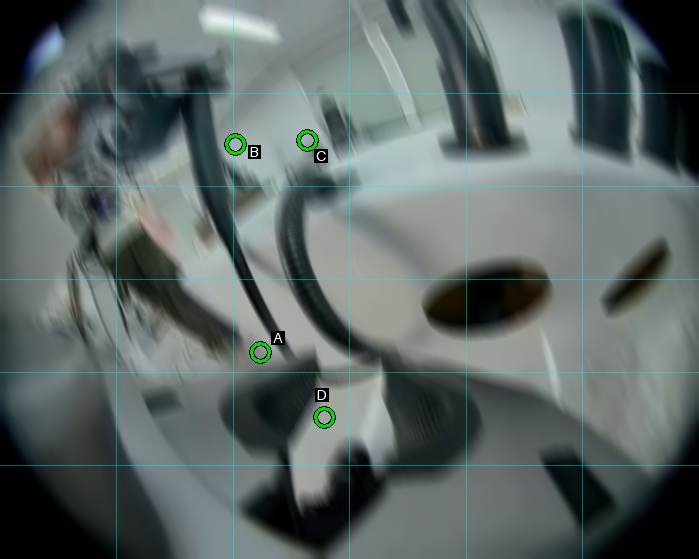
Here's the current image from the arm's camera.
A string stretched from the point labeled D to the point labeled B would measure 5.7 metres.
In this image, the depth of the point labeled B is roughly 3.3 metres.
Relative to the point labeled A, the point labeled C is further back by 2.2 metres.
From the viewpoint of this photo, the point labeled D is 0.5 metres away.
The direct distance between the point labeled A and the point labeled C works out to 4.1 metres.
